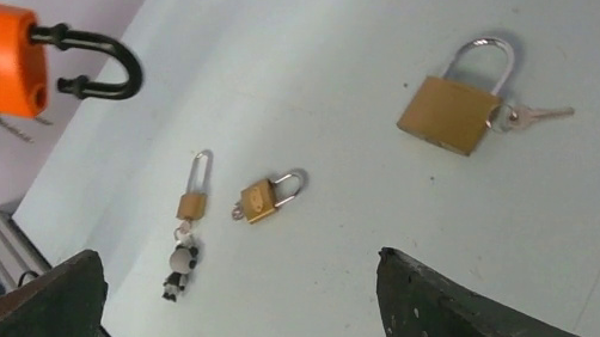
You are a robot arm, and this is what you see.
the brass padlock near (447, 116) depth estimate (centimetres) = 40.6
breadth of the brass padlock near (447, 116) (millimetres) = 54
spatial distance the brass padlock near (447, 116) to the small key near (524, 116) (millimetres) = 54
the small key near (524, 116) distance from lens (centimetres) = 38.7
